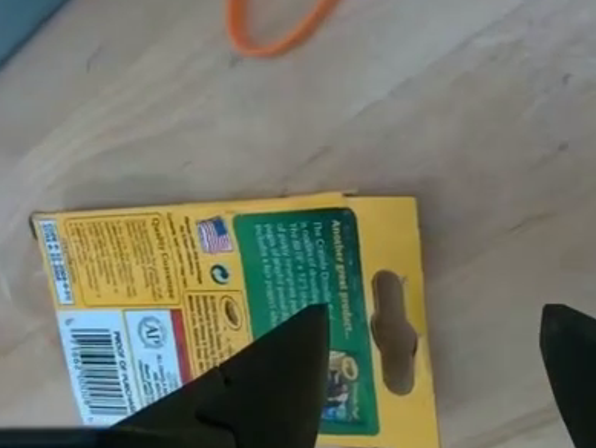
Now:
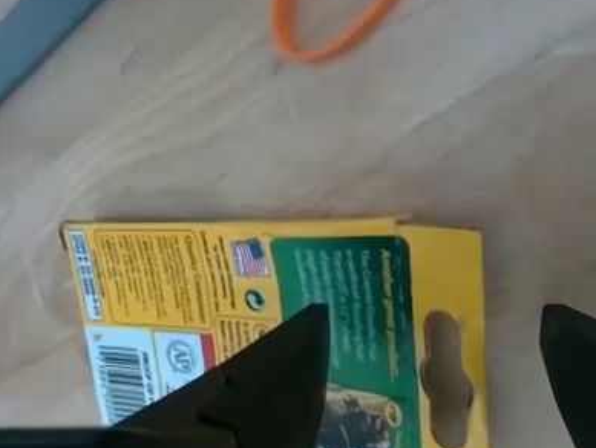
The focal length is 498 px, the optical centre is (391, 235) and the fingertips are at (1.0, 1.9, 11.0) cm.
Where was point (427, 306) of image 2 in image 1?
[374, 267]
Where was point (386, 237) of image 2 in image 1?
[336, 208]
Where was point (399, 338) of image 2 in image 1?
[351, 298]
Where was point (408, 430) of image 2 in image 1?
[363, 381]
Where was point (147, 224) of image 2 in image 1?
[117, 210]
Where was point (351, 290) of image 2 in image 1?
[307, 258]
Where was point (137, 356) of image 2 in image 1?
[109, 336]
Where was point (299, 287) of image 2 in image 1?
[260, 259]
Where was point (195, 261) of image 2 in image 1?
[162, 242]
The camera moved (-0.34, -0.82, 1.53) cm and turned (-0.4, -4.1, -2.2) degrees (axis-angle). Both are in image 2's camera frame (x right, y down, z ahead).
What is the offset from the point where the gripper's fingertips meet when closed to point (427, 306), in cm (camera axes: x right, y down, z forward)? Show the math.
Same point in image 1: (374, 267)
Lens distortion: small
With the camera's turn undone = (374, 267) rotated by (0.4, 4.1, 2.2) degrees = (408, 264)
Shift in y = 264 - 306 = -42 px
Pixels from centre = 264 - 235 = 29 px
Depth = (focal length · move down - pixels from centre · move ahead) / shift = (498 · (-0.82) - 29 · 1.53) / (-42) = (-408.36 - 44.37) / (-42) = -452.73 / (-42) = 10.8 cm
Right of the camera = (x - centre x) · depth / focal length = (427 - 391) · 10.8 / 498 = 0.8 cm
Down from the camera = (y - centre y) · depth / focal length = (306 - 235) · 10.8 / 498 = 1.5 cm
From the fingertips = (right, down, depth) - fingertips = (0.8, 1.5, 10.8) - (1.0, 1.9, 11.0) = (-0.2, -0.4, -0.2) cm
Is that point where the fingertips would close? yes
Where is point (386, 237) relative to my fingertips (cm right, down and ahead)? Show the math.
Same point in image 1: (336, 208)
Lens distortion: small
With the camera's turn undone = (336, 208) rotated by (0.4, 4.1, 2.2) degrees = (373, 203)
Shift in y = 203 - 237 = -34 px
Pixels from centre = 203 - 235 = -32 px
Depth = (focal length · move down - pixels from centre · move ahead) / shift = (498 · (-0.82) - (-32) · 1.53) / (-34) = (-408.36 - (-48.96)) / (-34) = -359.4 / (-34) = 10.6 cm
Right of the camera = (x - centre x) · depth / focal length = (386 - 391) · 10.6 / 498 = -0.1 cm
Down from the camera = (y - centre y) · depth / focal length = (237 - 235) · 10.6 / 498 = 0.0 cm
From the fingertips = (right, down, depth) - fingertips = (-0.1, 0.0, 10.6) - (1.0, 1.9, 11.0) = (-1.1, -1.9, -0.4) cm
Is that point where the fingertips would close? no
